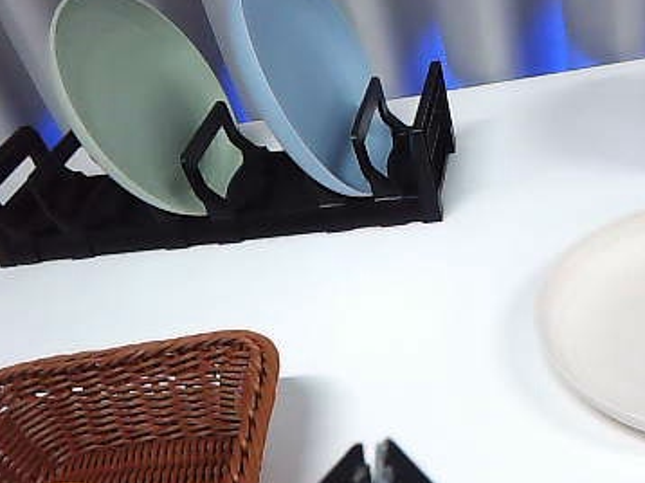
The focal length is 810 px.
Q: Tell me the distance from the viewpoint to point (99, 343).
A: 606 mm
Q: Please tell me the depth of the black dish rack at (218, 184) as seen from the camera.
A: 712 mm
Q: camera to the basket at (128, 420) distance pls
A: 480 mm
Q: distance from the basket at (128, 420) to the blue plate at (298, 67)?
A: 312 mm
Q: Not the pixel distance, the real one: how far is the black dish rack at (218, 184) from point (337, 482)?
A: 614 mm
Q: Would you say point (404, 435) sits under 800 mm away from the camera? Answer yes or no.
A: yes
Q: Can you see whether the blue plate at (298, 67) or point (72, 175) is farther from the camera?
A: point (72, 175)
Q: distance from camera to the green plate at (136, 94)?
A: 695 mm
